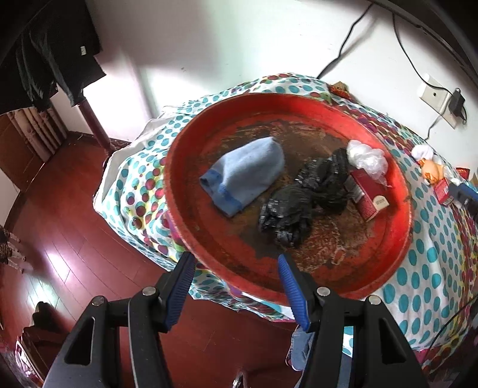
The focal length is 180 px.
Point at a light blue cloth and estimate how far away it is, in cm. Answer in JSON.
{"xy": [246, 171], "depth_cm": 19.1}
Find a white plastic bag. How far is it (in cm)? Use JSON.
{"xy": [367, 158], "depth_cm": 19.9}
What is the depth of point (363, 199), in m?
0.182
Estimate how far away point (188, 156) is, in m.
0.230
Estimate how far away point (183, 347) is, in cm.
57.2
